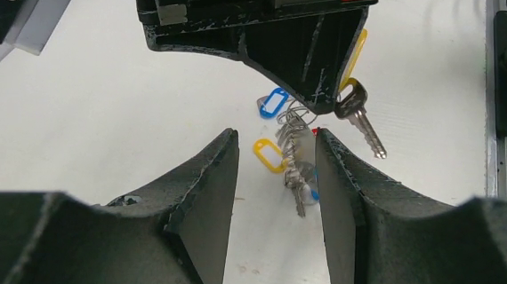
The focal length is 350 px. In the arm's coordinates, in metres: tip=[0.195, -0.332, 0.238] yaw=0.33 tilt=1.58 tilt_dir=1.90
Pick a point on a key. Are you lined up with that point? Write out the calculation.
Key: pixel (350, 109)
Going straight down, the gripper lands at: (311, 266)
Offset right in the picture ≈ 0.037 m
Offset up in the picture ≈ 0.046 m
Picture right, in the arm's axes = (cos(yaw), sin(yaw)) = (cos(0.33), sin(0.33)) = (0.946, 0.324)
Picture up, in the arm's axes = (-sin(yaw), cos(yaw)) = (-0.324, 0.946)
Move = offset right × picture right + offset up × picture up = 0.037 × (0.946, 0.324) + 0.046 × (-0.324, 0.946) = (0.020, 0.056) m
Goal = tip + move = (0.195, -0.332) + (0.020, 0.056) = (0.215, -0.276) m
Distance to move = √(0.020² + 0.056²) = 0.059 m
Lined up (within 0.02 m)? 0.059 ≥ 0.02, so no
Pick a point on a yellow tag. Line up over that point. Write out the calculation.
Yellow tag: pixel (262, 143)
Going straight down, the gripper lands at: (311, 266)
Offset right in the picture ≈ -0.049 m
Offset up in the picture ≈ 0.131 m
Picture right, in the arm's axes = (cos(yaw), sin(yaw)) = (cos(0.33), sin(0.33)) = (0.946, 0.324)
Picture up, in the arm's axes = (-sin(yaw), cos(yaw)) = (-0.324, 0.946)
Move = offset right × picture right + offset up × picture up = -0.049 × (0.946, 0.324) + 0.131 × (-0.324, 0.946) = (-0.089, 0.108) m
Goal = tip + move = (0.195, -0.332) + (-0.089, 0.108) = (0.106, -0.224) m
Distance to move = √((-0.089)² + 0.108²) = 0.140 m
Lined up before moving (within 0.02 m)? 0.140 ≥ 0.02, so no
